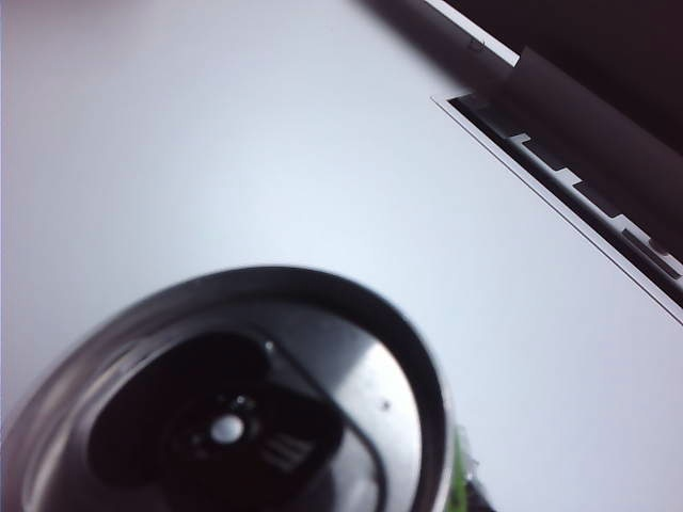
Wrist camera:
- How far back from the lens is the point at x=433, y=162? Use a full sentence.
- Looking through the camera, the point at x=433, y=162 is about 470 millimeters away.
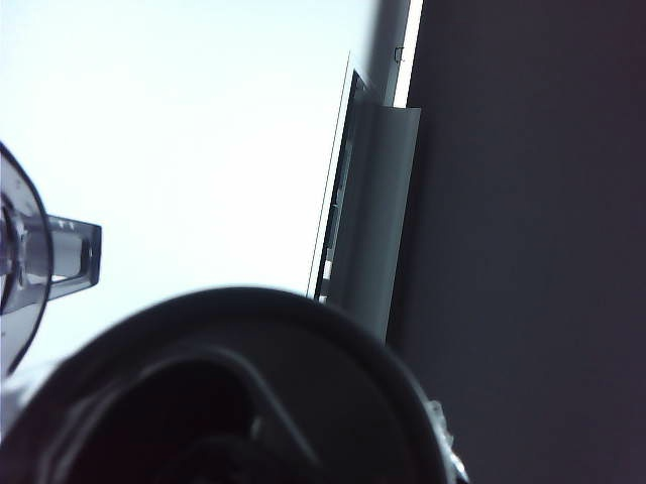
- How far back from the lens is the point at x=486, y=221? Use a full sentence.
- Looking through the camera, the point at x=486, y=221 is about 520 millimeters away.
